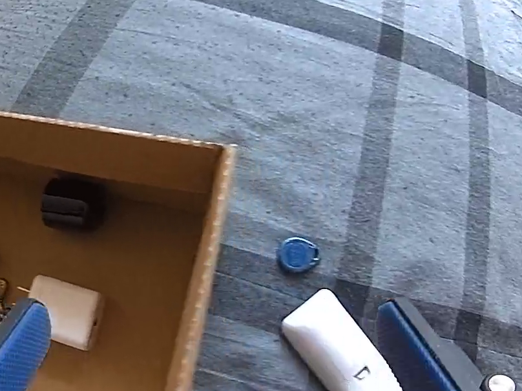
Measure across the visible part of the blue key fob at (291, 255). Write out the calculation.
Actual size ≈ 3.4 cm
Endpoints: (276, 255), (319, 255)
Size in the image = 319 − 276 = 43 px
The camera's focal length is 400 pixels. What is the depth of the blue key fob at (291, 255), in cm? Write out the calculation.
Depth = focal length × actual size / size in the image = 400 × 3.4 / 43 = 31.6 cm
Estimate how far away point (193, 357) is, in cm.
16.1
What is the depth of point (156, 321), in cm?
27.2
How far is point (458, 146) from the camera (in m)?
0.34
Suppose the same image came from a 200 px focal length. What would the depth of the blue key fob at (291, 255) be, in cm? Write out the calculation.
Depth = focal length × actual size / size in the image = 200 × 3.4 / 43 = 15.8 cm
